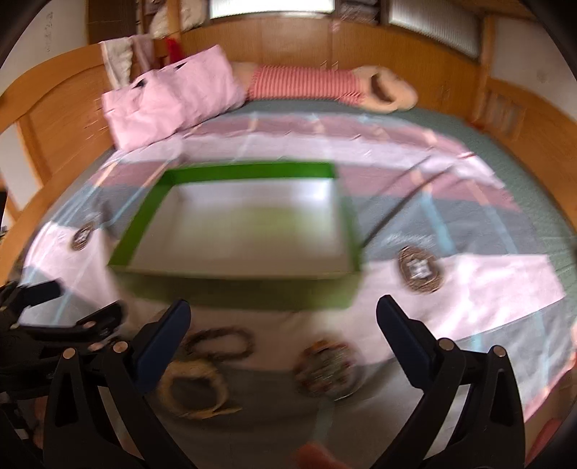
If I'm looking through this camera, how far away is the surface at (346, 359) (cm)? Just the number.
19.8
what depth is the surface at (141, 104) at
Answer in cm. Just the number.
56.3
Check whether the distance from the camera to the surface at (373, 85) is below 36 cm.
no
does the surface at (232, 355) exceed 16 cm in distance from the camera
yes
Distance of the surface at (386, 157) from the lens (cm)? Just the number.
48.9
